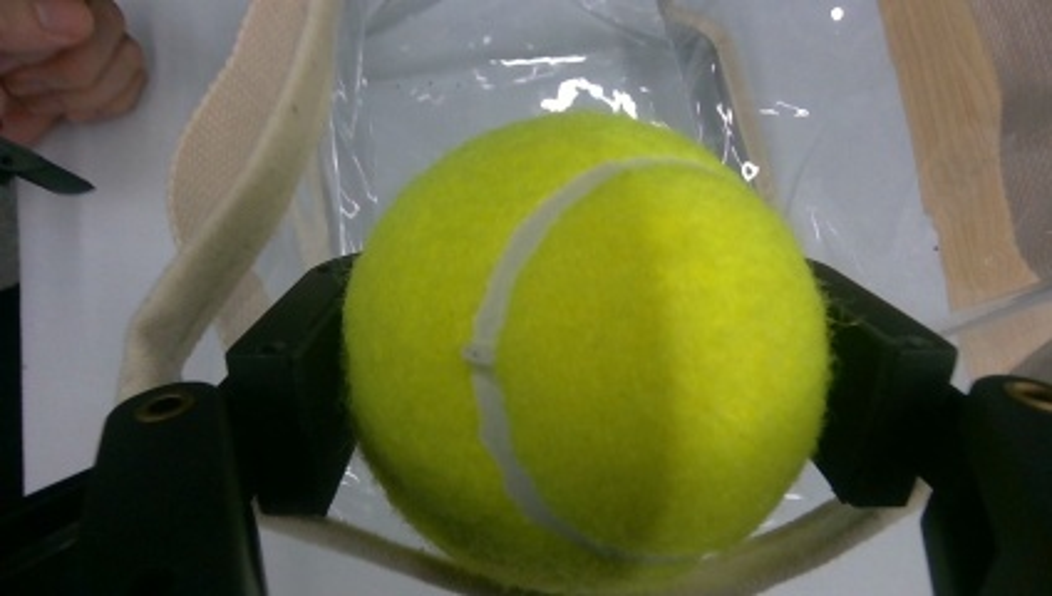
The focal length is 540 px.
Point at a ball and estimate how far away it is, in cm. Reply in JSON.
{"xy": [586, 338], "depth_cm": 6.0}
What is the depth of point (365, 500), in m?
0.271
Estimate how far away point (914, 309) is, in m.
0.298
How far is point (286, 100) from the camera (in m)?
0.088
